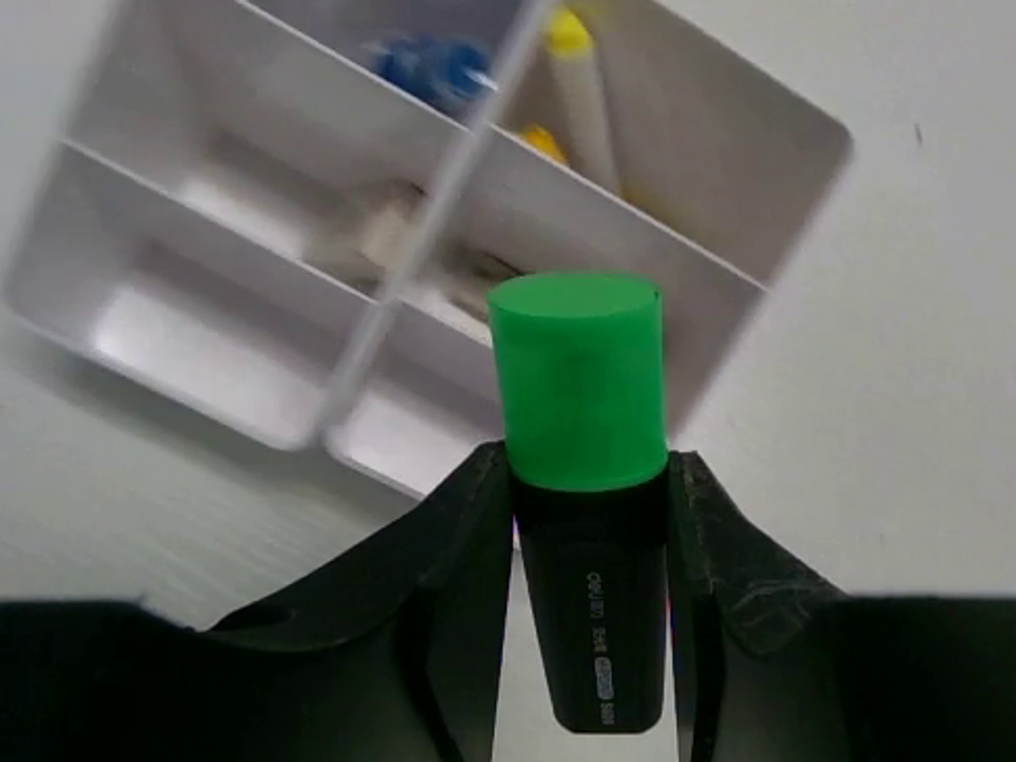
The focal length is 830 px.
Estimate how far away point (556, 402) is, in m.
0.122
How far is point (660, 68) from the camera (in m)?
0.244
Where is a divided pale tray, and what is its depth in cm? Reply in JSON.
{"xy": [784, 139], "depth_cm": 24.1}
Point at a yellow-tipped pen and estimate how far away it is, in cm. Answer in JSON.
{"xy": [577, 40], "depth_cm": 24.1}
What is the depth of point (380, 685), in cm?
6.0
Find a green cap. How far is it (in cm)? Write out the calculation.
Location: (579, 390)
Edge pixels: (500, 385), (665, 379)
Span in pixels = √((665 − 500)² + (385 − 379)²) = 165 px
Physical span ≈ 2.6 cm
Depth = focal length × physical span ÷ span in pixels = 830 × 2.6 ÷ 165 = 13.1 cm
